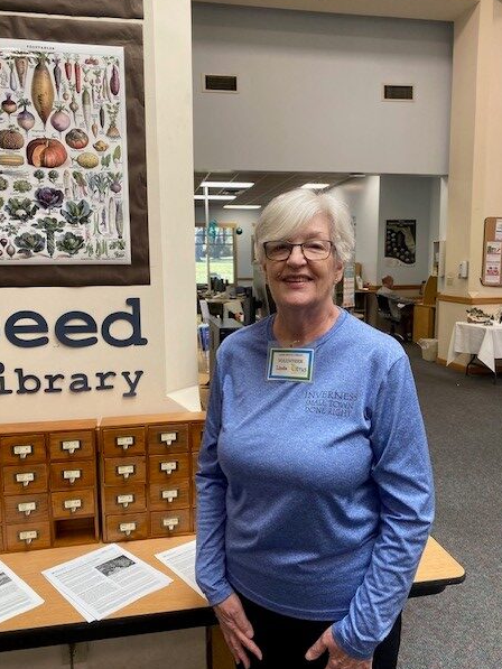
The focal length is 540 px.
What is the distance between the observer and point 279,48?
6.31 m

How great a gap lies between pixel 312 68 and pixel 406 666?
20.3 feet

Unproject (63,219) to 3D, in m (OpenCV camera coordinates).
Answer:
(-0.59, -0.36, 1.71)

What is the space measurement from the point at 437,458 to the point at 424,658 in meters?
2.10

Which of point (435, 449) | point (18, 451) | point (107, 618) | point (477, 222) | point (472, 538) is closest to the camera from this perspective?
point (107, 618)

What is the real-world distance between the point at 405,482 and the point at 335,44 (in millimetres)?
6624

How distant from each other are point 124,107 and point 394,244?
9742mm

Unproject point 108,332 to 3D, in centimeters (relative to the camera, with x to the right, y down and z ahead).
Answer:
(-47, -1, 177)

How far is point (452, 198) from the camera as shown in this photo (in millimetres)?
6949

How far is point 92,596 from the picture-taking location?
139 centimetres

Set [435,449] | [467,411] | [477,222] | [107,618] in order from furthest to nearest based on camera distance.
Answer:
1. [477,222]
2. [467,411]
3. [435,449]
4. [107,618]

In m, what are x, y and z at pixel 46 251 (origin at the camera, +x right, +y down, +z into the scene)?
(-0.64, -0.26, 1.70)

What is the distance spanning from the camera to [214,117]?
627 centimetres

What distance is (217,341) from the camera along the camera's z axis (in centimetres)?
238

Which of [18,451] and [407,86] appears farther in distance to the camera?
[407,86]

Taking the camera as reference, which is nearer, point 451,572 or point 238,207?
point 451,572

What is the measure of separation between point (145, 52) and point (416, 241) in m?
9.91

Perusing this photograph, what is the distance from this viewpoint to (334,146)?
21.5ft

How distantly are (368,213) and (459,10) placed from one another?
16.2 ft

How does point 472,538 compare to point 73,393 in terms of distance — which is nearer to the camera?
point 73,393

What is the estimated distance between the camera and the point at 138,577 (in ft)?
4.85

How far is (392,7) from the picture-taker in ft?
20.6

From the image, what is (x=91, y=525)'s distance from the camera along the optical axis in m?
1.72
